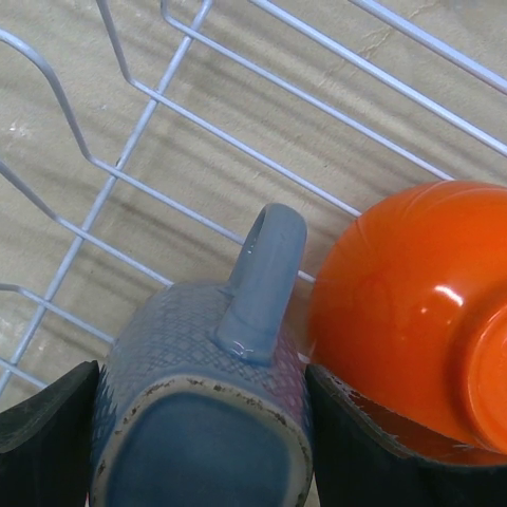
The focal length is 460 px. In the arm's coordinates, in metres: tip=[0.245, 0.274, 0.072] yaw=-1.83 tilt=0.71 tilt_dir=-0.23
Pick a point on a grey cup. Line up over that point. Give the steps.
Grey cup: pixel (202, 438)
Spot straight below the gripper: (204, 372)
Error right in the picture ~ 0.001 m
Error up in the picture ~ 0.000 m
Picture right, in the arm's axes = (cos(yaw), sin(yaw)) = (cos(-1.83), sin(-1.83)) = (-0.256, -0.967)
Picture up, in the arm's axes = (-sin(yaw), cos(yaw)) = (0.967, -0.256)
Move = error right * picture right + error up * picture up = 0.001 * (-0.256, -0.967) + 0.000 * (0.967, -0.256) = (0.000, -0.001) m
Target = tip + move = (0.245, 0.274) + (0.000, -0.001) = (0.245, 0.273) m
Distance to move = sqrt(0.000**2 + (-0.001)**2) = 0.001 m
Lined up before moving (within 0.02 m)? 0.001 < 0.02, so yes
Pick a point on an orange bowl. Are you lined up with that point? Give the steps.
Orange bowl: pixel (479, 326)
Spot straight below the gripper: (204, 372)
Error right in the picture ~ 0.075 m
Error up in the picture ~ 0.018 m
Picture right, in the arm's axes = (cos(yaw), sin(yaw)) = (cos(-1.83), sin(-1.83)) = (-0.256, -0.967)
Picture up, in the arm's axes = (-sin(yaw), cos(yaw)) = (0.967, -0.256)
Move = error right * picture right + error up * picture up = 0.075 * (-0.256, -0.967) + 0.018 * (0.967, -0.256) = (-0.002, -0.077) m
Target = tip + move = (0.245, 0.274) + (-0.002, -0.077) = (0.243, 0.197) m
Distance to move = sqrt((-0.002)**2 + (-0.077)**2) = 0.077 m
Lined up (within 0.02 m)? 0.077 >= 0.02, so no
